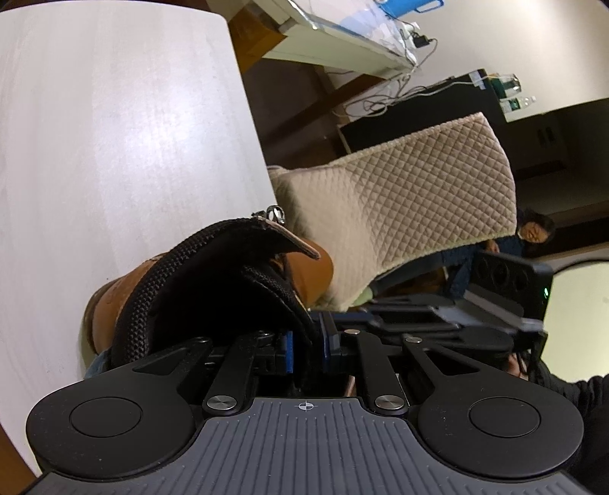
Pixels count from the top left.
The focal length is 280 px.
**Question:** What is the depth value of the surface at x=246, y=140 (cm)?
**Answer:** 35.7 cm.

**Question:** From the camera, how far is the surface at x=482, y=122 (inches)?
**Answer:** 28.7 in.

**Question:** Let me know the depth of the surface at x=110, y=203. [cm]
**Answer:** 22.3 cm.

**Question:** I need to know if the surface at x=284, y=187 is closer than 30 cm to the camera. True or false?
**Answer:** False.

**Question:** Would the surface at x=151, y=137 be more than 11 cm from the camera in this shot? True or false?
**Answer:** True.

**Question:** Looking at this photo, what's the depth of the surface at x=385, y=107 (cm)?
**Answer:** 131.6 cm.

